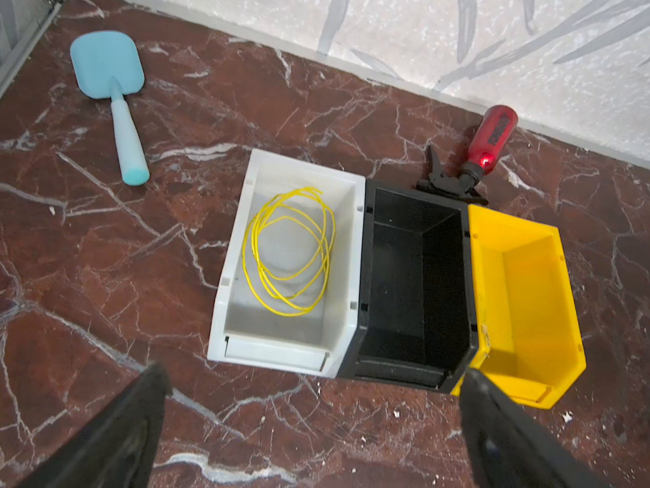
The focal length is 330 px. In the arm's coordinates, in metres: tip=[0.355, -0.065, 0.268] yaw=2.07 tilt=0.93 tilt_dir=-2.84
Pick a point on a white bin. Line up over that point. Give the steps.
White bin: at (255, 337)
Going straight down, the gripper lands at: (238, 374)
Error right in the picture ≈ 0.009 m
Error up in the picture ≈ 0.028 m
Picture right, in the arm's axes = (cos(yaw), sin(yaw)) = (cos(2.07), sin(2.07)) = (-0.479, 0.878)
Picture up, in the arm's axes = (-sin(yaw), cos(yaw)) = (-0.878, -0.479)
Move = error right × picture right + error up × picture up = 0.009 × (-0.479, 0.878) + 0.028 × (-0.878, -0.479) = (-0.029, -0.006) m
Goal = tip + move = (0.355, -0.065) + (-0.029, -0.006) = (0.326, -0.071) m
Distance to move = √((-0.029)² + (-0.006)²) = 0.030 m
Lined up already (within 0.02 m)? 0.030 ≥ 0.02, so no
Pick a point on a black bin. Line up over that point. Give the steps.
Black bin: at (412, 345)
Going straight down, the gripper lands at: (238, 374)
Error right in the picture ≈ 0.191 m
Error up in the picture ≈ 0.025 m
Picture right, in the arm's axes = (cos(yaw), sin(yaw)) = (cos(2.07), sin(2.07)) = (-0.479, 0.878)
Picture up, in the arm's axes = (-sin(yaw), cos(yaw)) = (-0.878, -0.479)
Move = error right × picture right + error up × picture up = 0.191 × (-0.479, 0.878) + 0.025 × (-0.878, -0.479) = (-0.113, 0.156) m
Goal = tip + move = (0.355, -0.065) + (-0.113, 0.156) = (0.242, 0.091) m
Distance to move = √((-0.113)² + 0.156²) = 0.193 m
Lined up already (within 0.02 m)? 0.193 ≥ 0.02, so no
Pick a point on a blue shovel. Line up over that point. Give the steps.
Blue shovel: at (104, 56)
Going straight down, the gripper lands at: (238, 374)
Error right in the picture ≈ -0.187 m
Error up in the picture ≈ 0.322 m
Picture right, in the arm's axes = (cos(yaw), sin(yaw)) = (cos(2.07), sin(2.07)) = (-0.479, 0.878)
Picture up, in the arm's axes = (-sin(yaw), cos(yaw)) = (-0.878, -0.479)
Move = error right × picture right + error up × picture up = -0.187 × (-0.479, 0.878) + 0.322 × (-0.878, -0.479) = (-0.193, -0.318) m
Goal = tip + move = (0.355, -0.065) + (-0.193, -0.318) = (0.162, -0.383) m
Distance to move = √((-0.193)² + (-0.318)²) = 0.372 m
Lined up already (within 0.02 m)? 0.372 ≥ 0.02, so no
